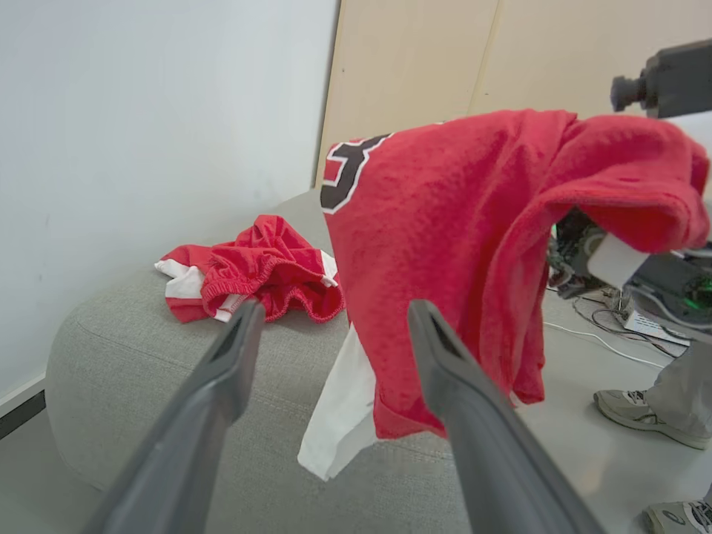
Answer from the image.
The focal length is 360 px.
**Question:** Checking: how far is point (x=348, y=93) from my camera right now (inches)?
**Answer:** Roughly 58.6 inches

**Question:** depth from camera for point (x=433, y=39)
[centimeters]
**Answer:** Roughly 136.8 centimeters

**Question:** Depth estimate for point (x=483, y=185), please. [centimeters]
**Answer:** Roughly 18.5 centimeters

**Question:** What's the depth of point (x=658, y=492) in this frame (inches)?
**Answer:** Roughly 28.6 inches

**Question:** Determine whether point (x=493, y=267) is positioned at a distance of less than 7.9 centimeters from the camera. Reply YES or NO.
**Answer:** NO

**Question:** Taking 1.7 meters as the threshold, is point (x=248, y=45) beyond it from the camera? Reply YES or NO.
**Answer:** NO

